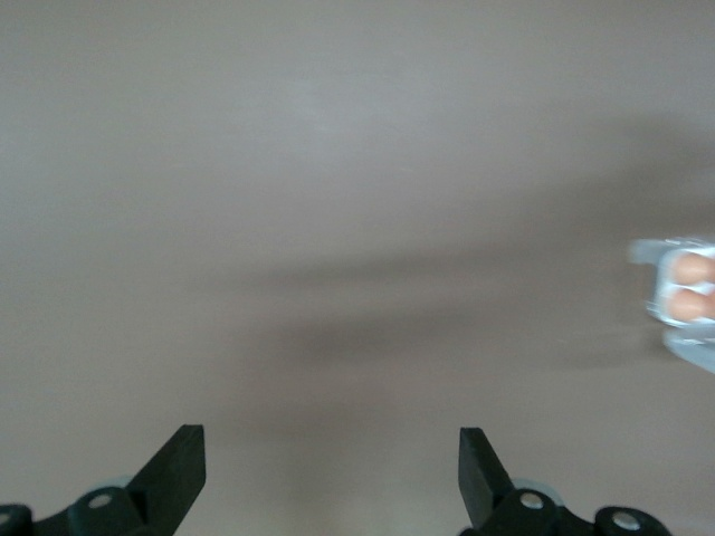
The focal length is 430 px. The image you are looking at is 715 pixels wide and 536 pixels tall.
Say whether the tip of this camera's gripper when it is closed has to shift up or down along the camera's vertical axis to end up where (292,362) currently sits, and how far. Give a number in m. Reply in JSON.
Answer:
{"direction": "down", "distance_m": 0.057}

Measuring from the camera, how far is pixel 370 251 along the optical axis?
1.789 feet

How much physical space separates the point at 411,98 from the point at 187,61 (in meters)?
0.262

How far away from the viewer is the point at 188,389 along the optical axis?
58.4 centimetres

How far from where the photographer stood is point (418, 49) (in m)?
0.493

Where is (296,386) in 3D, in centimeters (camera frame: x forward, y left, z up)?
(58.5, 8.7, -15.4)

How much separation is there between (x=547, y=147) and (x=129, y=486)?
53.8 cm

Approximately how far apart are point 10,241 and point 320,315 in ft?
1.305

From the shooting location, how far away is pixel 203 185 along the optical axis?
0.525 meters

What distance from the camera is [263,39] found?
0.489 m

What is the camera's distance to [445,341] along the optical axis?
0.573 metres

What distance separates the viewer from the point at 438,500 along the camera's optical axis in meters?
0.628

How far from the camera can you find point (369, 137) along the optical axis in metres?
0.515

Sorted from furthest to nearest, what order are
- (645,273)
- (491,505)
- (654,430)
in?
(654,430) > (645,273) > (491,505)

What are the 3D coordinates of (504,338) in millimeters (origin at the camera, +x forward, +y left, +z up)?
(574, -190, -88)

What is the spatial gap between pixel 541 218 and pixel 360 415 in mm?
353

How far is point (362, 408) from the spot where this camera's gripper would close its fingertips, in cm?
44.6

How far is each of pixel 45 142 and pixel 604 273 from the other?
2.329ft

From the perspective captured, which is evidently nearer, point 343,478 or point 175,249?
point 175,249

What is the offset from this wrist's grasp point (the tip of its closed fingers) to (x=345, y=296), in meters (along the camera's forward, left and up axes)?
(0.394, 0.009, 0.032)

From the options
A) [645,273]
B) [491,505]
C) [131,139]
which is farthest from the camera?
[645,273]

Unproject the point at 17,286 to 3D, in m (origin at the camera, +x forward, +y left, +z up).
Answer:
(0.550, 0.441, -0.017)

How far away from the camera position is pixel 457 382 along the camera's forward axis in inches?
23.08

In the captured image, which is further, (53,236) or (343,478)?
(343,478)

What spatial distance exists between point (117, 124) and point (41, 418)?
16.30 inches

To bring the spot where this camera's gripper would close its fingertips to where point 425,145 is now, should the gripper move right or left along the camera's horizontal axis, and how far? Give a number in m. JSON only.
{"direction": "right", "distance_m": 0.087}
